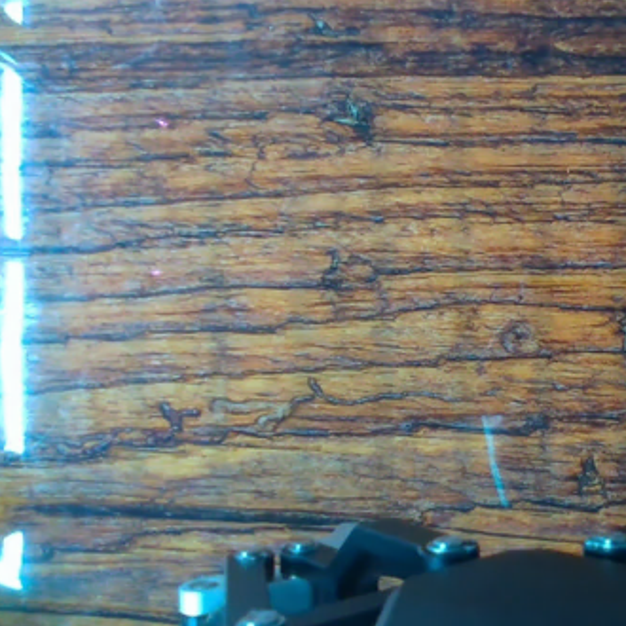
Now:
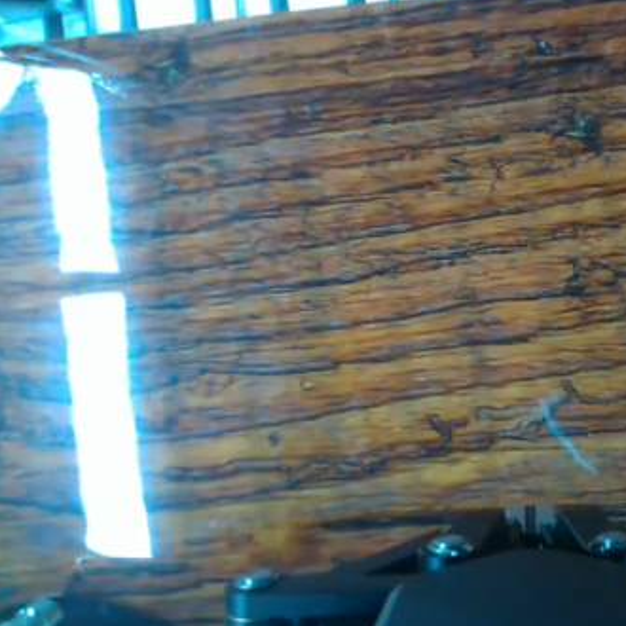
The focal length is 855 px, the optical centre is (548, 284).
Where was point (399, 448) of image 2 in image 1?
[124, 434]
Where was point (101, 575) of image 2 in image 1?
out of view
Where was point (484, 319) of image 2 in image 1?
[230, 305]
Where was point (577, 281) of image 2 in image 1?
[334, 274]
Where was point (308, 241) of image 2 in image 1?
[49, 205]
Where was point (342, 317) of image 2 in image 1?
[77, 289]
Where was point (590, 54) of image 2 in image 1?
[370, 39]
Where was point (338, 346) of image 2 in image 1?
[70, 319]
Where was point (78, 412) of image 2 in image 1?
out of view
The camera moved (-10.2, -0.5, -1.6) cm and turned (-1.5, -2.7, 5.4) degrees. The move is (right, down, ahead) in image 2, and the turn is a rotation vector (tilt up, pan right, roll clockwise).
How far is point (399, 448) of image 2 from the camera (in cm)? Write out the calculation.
Match in image 1: (124, 434)
Lens distortion: small
Corrected for the turn = (124, 434) rotated by (1.5, 2.7, -5.4) degrees = (189, 444)
Parallax in x = 189 - 399 = -210 px
Pixels from centre = 189 - 548 = -359 px
Depth = (focal length * move right - pixels from centre * move ahead) / parallax = (855 * (-10.2) - (-359) * (-1.6)) / (-210) = (-8721 - 574.4) / (-210) = -9295.4 / (-210) = 44.3 cm
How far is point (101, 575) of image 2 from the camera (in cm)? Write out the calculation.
Match in image 1: out of view, so can't triangulate
Depth ≈ 45.4 cm
